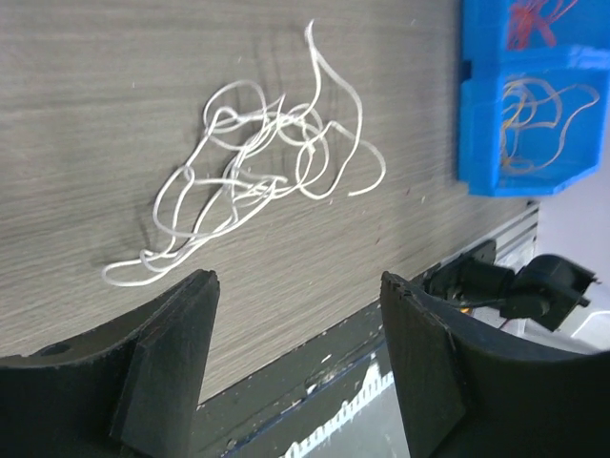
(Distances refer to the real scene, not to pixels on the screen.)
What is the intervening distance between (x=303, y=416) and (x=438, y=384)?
1.070 feet

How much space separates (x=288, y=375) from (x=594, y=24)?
610 millimetres

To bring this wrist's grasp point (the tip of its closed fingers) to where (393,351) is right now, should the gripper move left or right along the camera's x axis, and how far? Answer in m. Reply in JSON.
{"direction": "right", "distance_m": 0.033}

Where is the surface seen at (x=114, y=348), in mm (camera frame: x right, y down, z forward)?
(-37, 23, 71)

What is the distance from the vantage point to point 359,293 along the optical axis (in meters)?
0.403

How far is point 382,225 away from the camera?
0.409 m

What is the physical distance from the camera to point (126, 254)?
9.32 inches

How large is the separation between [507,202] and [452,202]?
194 millimetres

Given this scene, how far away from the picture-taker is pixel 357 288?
400mm

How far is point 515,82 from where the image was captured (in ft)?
1.763

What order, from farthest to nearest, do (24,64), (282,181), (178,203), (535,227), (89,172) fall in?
1. (535,227)
2. (282,181)
3. (178,203)
4. (89,172)
5. (24,64)

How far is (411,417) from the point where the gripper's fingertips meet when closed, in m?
0.065

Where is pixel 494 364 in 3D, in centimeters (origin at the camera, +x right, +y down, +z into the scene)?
(3.1, 2.2, 6.1)

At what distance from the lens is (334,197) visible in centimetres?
35.2

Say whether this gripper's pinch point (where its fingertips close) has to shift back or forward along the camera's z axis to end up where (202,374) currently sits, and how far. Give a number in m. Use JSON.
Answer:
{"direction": "back", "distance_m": 0.023}

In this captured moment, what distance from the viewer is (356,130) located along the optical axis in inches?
14.03

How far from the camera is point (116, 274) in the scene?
0.235 meters

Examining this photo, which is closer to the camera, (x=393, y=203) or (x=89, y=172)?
(x=89, y=172)

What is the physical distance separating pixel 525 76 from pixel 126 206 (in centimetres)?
57.1

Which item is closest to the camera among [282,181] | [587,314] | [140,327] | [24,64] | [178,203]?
[140,327]

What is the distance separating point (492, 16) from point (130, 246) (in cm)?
43.5

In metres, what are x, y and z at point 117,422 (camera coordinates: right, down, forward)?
(-0.035, 0.035, 0.068)

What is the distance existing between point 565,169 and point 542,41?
0.644ft

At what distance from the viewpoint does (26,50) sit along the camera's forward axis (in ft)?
0.614

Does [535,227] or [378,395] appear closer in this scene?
[378,395]

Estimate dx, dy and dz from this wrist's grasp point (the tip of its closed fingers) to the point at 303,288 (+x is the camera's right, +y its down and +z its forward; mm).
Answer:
(1, 35, 196)

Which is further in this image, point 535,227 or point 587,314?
point 535,227
